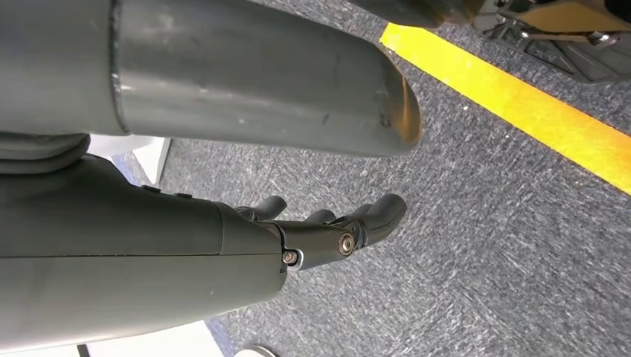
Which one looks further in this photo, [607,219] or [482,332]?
[482,332]

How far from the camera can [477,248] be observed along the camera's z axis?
526 mm

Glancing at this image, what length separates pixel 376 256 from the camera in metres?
0.666

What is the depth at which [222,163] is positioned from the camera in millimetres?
1051

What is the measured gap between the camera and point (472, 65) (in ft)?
1.651

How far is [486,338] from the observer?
525 mm

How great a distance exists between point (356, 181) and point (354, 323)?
0.322m

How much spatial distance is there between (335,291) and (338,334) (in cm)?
10.6

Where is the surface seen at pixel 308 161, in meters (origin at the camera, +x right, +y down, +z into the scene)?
(-0.015, -0.053, 0.782)

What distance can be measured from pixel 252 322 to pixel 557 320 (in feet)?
2.648

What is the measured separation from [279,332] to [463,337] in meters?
0.532

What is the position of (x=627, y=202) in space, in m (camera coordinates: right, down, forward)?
(0.391, 0.025, 0.397)

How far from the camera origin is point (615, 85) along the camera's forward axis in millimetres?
393

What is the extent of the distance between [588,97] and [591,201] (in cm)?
13.7

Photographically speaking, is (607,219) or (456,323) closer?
(607,219)

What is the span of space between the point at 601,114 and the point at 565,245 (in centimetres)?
18.1

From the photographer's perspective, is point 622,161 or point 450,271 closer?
point 622,161

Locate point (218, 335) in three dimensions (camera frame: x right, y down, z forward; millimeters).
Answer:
(-345, 548, 1145)

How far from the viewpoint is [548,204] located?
0.453m

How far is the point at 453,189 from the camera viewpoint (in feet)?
1.787

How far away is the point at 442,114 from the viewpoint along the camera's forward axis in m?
0.546
